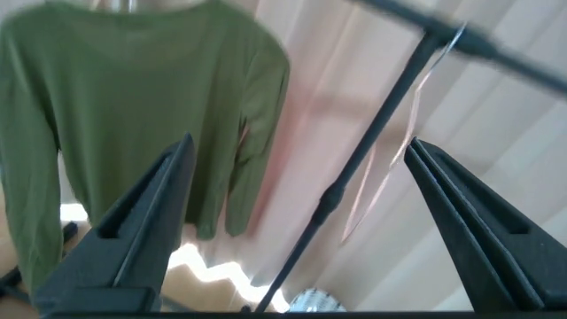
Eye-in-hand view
[INFO] Euclidean the surface at 42,153–the surface at 20,252 (inches): 8.8
[INFO] measured distance the surface at 245,175 to the surface at 269,114 (inches): 7.1
[INFO] true distance the surface at 379,188 to the surface at 54,190 (inches): 29.0
[INFO] the surface at 20,252 distance from viewpoint (inches): 20.8
[INFO] range to the surface at 208,275 (inches): 43.4
